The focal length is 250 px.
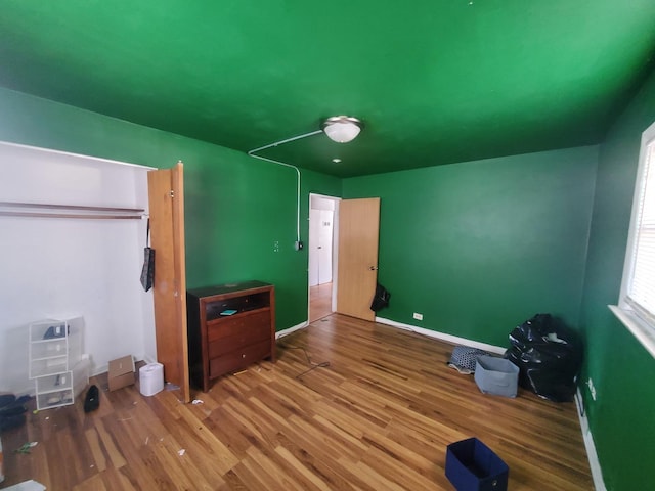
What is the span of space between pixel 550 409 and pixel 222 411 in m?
2.80

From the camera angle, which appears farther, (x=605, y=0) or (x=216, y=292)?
(x=216, y=292)

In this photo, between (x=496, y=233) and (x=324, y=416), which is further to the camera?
(x=496, y=233)

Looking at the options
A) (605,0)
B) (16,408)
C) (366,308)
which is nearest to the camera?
(605,0)

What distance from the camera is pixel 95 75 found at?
1448mm

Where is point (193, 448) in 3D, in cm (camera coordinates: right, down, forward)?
(-91, 139, 169)

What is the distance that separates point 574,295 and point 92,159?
4786 mm

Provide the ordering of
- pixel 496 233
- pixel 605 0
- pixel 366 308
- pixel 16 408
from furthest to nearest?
pixel 366 308, pixel 496 233, pixel 16 408, pixel 605 0

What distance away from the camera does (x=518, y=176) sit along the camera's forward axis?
2891 millimetres

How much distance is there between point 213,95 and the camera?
1.64m

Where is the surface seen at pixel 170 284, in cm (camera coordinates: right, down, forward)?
(-136, 34, 214)

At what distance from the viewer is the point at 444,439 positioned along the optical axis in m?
1.82

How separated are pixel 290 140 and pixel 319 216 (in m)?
3.85

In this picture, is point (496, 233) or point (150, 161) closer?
point (150, 161)

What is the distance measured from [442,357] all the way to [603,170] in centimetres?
245

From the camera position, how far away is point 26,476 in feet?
4.79

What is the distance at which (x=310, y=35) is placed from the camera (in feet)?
3.62

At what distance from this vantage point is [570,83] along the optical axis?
4.68 feet

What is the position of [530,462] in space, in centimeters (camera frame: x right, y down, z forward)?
(135, 144, 164)

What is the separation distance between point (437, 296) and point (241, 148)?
3.21 meters

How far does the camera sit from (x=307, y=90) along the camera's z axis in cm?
155

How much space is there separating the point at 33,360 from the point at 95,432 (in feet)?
2.63

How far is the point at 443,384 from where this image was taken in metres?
2.47
